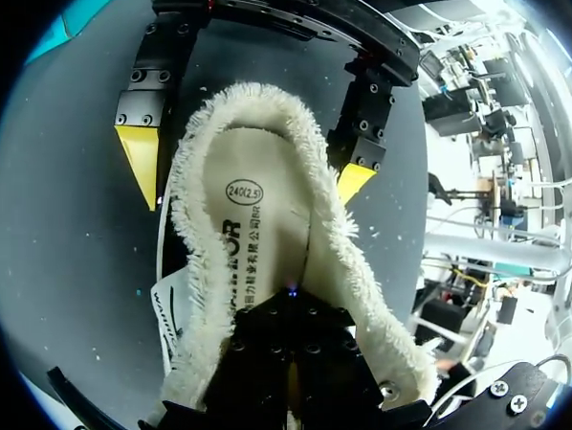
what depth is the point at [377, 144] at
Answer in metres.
0.087
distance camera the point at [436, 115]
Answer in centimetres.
134.8
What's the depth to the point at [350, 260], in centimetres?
7.6
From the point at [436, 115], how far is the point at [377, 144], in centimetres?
207.9
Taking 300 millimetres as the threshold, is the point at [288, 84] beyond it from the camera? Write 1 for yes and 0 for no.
0
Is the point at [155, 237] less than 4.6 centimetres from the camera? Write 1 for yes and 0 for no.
0
